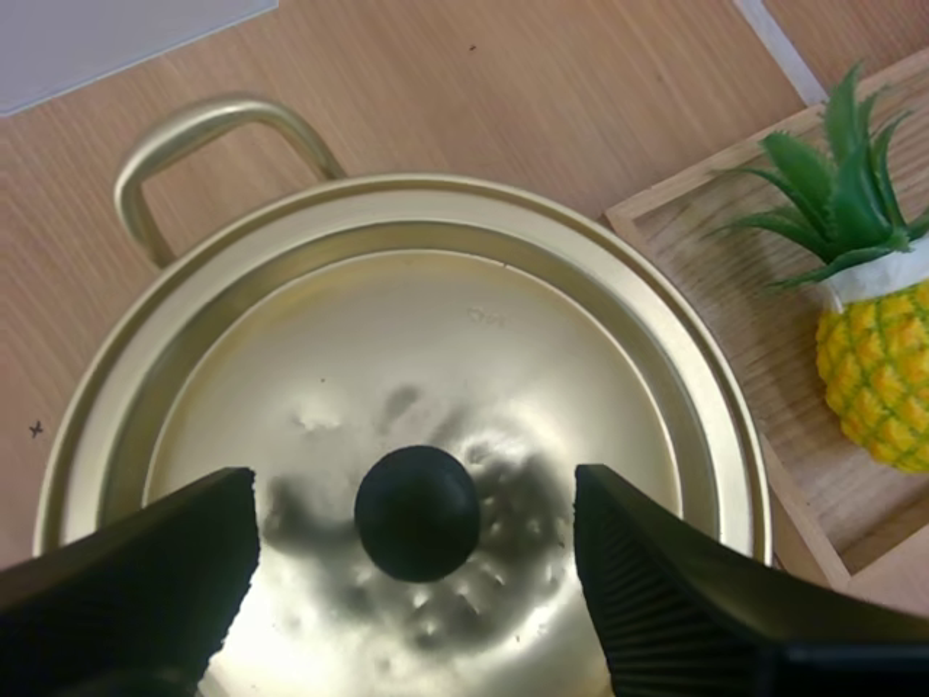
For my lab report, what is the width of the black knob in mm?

About 28 mm.

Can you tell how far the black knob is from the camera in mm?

About 124 mm.

